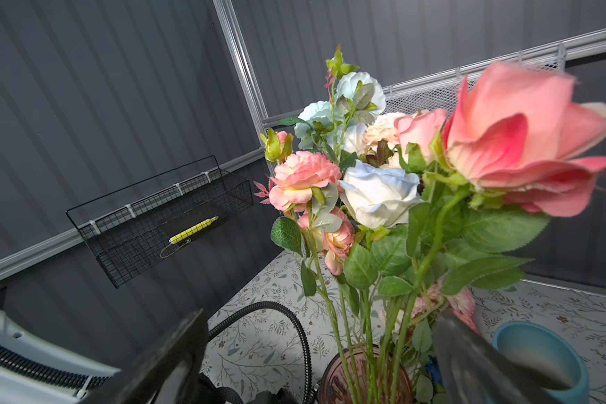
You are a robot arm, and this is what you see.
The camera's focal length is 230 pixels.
the teal-blue cup-shaped vase alignment move from the gripper axis	Right: 24.2 cm / down: 17.7 cm.
